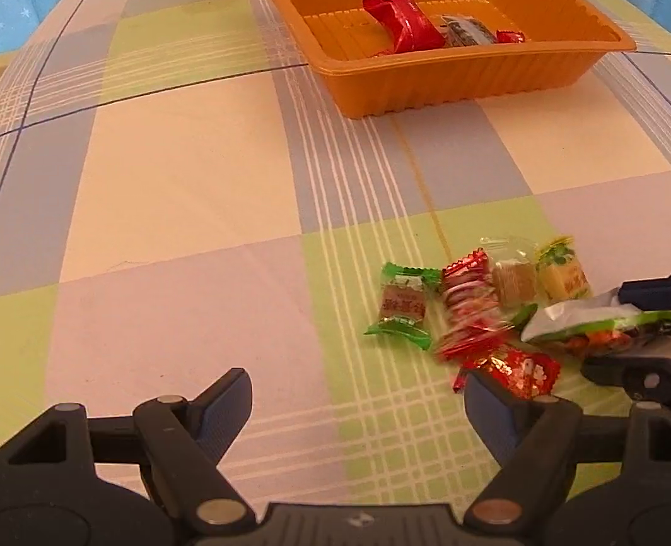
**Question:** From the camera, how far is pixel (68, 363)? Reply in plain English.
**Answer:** It's roughly 21.4 cm from the lens.

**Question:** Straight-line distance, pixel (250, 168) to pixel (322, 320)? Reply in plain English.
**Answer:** I get 11.7 cm.

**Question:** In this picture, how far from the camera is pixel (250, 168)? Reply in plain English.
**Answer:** I'd say 29.0 cm.

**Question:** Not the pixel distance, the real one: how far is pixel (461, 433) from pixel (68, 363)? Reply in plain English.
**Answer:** Best guess: 19.7 cm.

